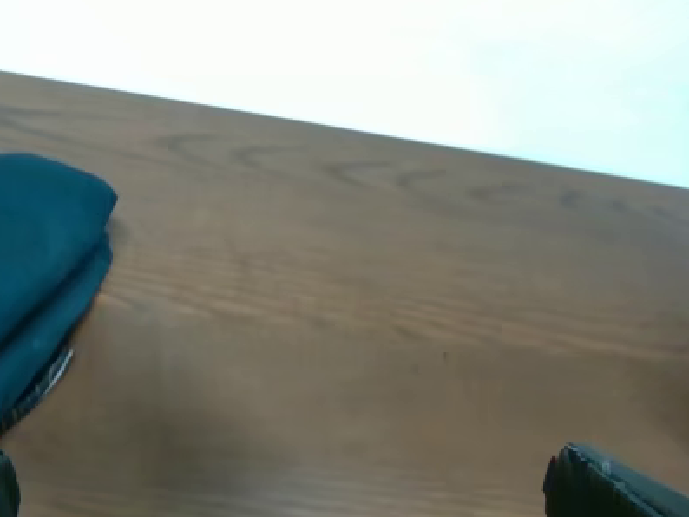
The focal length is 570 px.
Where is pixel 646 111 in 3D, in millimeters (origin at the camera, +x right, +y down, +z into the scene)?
(405, -198, 814)

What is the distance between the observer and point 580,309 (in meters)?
0.644

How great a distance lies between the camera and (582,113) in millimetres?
803

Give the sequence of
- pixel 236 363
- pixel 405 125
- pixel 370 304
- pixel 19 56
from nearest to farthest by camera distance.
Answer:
pixel 236 363 → pixel 370 304 → pixel 19 56 → pixel 405 125

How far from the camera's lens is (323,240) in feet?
1.983

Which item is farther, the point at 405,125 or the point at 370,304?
the point at 405,125

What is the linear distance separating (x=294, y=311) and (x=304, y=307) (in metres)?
0.012

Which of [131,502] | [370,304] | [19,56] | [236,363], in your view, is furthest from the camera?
[19,56]

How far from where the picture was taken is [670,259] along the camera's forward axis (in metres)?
0.767

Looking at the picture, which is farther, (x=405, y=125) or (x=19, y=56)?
(x=405, y=125)

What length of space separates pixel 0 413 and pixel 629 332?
0.609m

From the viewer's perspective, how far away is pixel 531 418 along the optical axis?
0.518 metres

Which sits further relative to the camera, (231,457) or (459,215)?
(459,215)

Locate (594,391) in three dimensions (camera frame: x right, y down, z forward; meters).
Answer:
(0.238, 0.128, 0.564)

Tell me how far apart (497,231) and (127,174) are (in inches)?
17.10

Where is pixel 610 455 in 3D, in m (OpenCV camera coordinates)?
(0.232, 0.174, 0.515)

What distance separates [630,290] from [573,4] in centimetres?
34.2

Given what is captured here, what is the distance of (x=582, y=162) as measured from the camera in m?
0.859

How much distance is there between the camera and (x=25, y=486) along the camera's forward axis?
34.6 cm

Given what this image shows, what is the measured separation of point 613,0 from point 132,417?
2.285 ft

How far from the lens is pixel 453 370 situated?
1.740 feet

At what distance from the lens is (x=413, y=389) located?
19.75 inches

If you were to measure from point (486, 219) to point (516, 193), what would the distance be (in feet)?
0.291
